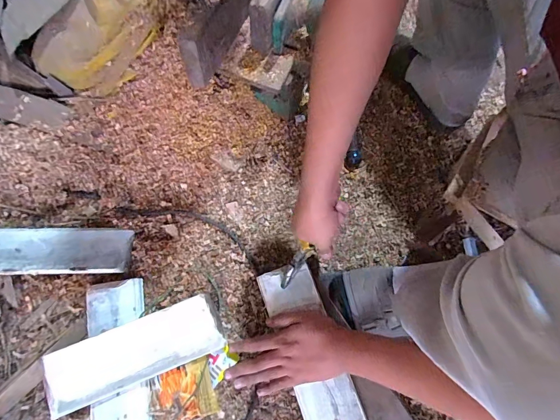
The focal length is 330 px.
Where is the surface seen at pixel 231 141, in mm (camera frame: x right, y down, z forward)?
(-89, -125, 610)

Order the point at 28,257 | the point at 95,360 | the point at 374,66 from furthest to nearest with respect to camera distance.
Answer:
the point at 28,257 → the point at 95,360 → the point at 374,66

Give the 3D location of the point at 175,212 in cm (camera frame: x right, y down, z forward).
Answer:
(-19.2, 0.5, 60.9)

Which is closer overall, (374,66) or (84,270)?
(374,66)

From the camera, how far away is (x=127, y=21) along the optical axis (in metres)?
0.588

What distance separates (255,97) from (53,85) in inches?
15.79

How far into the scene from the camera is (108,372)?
501 mm

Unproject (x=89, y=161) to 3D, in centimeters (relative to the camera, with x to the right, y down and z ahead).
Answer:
(-37.6, -9.6, 65.5)

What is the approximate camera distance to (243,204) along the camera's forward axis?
0.632 metres

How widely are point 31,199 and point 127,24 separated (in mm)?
375

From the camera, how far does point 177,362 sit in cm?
51.5

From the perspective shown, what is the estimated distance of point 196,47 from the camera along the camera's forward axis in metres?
0.437

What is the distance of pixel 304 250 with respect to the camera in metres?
0.517

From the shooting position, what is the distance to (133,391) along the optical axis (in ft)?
1.707

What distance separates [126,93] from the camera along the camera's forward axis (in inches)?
24.61

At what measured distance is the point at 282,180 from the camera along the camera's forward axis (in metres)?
0.659

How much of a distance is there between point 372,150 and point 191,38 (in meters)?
0.408

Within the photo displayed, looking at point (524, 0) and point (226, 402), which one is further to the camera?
point (226, 402)

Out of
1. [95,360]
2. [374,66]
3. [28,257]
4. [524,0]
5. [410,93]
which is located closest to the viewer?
[374,66]

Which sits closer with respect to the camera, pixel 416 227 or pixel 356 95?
pixel 356 95

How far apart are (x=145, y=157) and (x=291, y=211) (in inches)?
11.62

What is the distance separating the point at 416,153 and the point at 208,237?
0.456m
